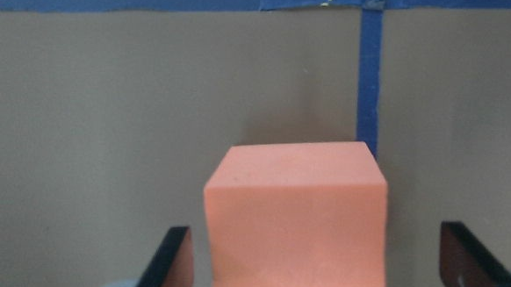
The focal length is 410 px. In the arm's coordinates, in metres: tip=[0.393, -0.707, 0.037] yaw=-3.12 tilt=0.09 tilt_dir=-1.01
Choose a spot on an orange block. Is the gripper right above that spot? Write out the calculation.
Orange block: at (295, 212)
Going straight down, the gripper lands at: (313, 234)
Gap right in the image ≈ -0.006 m
Gap up in the image ≈ 0.018 m
Image right, in the arm's axes = (cos(yaw), sin(yaw)) = (cos(-3.12), sin(-3.12)) = (-1.000, -0.022)
Image up, in the arm's axes = (-sin(yaw), cos(yaw)) = (0.022, -1.000)
Move = gap right × image right + gap up × image up = -0.006 × (-1.000, -0.022) + 0.018 × (0.022, -1.000) = (0.006, -0.018) m
Goal = tip + move = (0.393, -0.707) + (0.006, -0.018) = (0.399, -0.725) m
Distance to move = √(0.006² + (-0.018)²) = 0.019 m
Lined up (within 0.02 m)? 0.019 < 0.02, so yes
